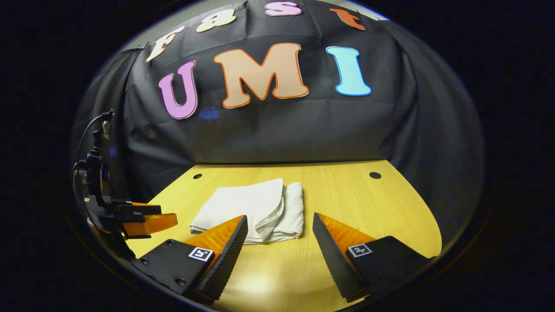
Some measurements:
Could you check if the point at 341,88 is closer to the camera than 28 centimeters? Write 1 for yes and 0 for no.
0
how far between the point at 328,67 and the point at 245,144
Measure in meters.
0.563 meters
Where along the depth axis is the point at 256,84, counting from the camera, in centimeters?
50.0 centimeters
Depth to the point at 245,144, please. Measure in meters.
0.653 meters
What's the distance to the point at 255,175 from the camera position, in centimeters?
63.1 centimeters
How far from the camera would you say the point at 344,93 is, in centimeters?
47.9 centimeters
